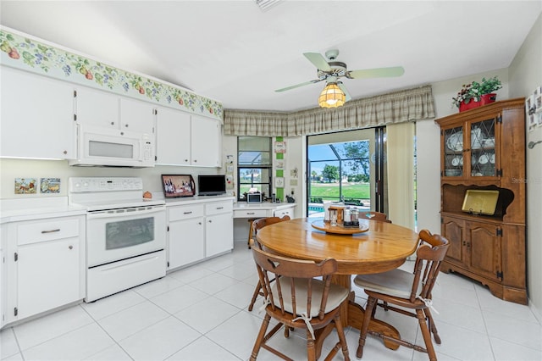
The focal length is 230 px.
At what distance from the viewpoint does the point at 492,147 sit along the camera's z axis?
252cm

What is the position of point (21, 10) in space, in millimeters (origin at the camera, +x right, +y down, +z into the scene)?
(-2285, -1556, 2150)

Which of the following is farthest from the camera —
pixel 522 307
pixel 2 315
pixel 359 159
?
pixel 359 159

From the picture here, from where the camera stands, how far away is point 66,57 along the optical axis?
2.34m

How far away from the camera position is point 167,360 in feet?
5.15

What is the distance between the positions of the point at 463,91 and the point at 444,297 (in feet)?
7.60

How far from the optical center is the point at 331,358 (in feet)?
4.68

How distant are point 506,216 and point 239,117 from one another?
3.86 m

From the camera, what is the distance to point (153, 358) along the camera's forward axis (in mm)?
1586

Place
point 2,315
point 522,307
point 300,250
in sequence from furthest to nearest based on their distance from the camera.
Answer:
1. point 522,307
2. point 2,315
3. point 300,250

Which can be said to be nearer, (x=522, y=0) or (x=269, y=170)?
(x=522, y=0)

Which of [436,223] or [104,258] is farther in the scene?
[436,223]

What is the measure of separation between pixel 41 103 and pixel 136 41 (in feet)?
3.55

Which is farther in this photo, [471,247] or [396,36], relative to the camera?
[471,247]

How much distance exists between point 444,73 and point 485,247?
209cm

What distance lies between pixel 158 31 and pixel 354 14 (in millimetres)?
1766

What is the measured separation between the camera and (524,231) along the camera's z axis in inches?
90.4

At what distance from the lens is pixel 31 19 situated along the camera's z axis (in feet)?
7.37

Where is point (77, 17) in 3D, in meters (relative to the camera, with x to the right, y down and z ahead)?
(-1.81, -1.52, 2.19)

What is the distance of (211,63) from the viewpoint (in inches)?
108

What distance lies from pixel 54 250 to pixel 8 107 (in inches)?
52.0

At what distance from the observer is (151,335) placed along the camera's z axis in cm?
183

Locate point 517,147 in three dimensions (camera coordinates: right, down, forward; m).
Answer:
(2.43, -0.33, 2.31)
